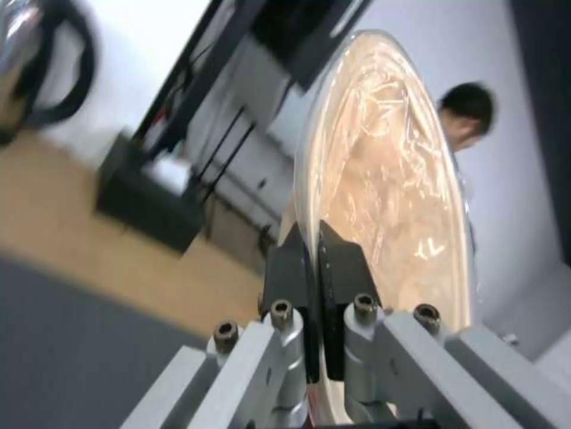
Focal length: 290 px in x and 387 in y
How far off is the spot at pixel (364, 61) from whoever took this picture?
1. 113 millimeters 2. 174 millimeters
2
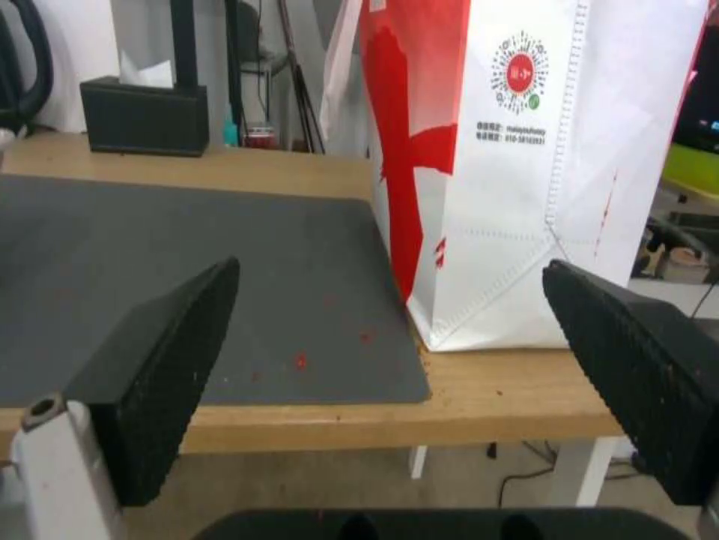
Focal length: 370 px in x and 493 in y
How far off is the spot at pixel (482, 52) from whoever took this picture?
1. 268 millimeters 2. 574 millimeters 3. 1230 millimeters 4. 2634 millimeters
1
